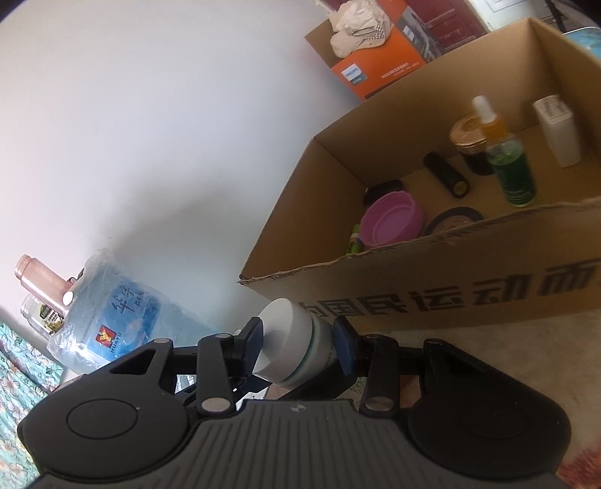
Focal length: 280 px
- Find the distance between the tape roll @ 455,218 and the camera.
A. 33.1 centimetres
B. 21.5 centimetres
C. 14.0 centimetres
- B
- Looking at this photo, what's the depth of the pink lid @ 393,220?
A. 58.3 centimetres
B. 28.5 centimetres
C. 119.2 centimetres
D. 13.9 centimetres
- B
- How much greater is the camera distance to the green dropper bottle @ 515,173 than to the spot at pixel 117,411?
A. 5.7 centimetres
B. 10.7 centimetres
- B
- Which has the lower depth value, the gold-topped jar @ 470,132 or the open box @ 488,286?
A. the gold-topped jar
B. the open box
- B
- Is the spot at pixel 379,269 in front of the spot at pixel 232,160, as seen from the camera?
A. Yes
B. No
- A
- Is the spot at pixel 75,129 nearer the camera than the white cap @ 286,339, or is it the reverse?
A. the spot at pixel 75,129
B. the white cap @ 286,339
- B
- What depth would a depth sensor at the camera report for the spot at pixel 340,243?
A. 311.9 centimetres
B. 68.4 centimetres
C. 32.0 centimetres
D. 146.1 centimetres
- C
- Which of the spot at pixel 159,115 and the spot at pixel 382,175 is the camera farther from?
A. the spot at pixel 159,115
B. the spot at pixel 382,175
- A
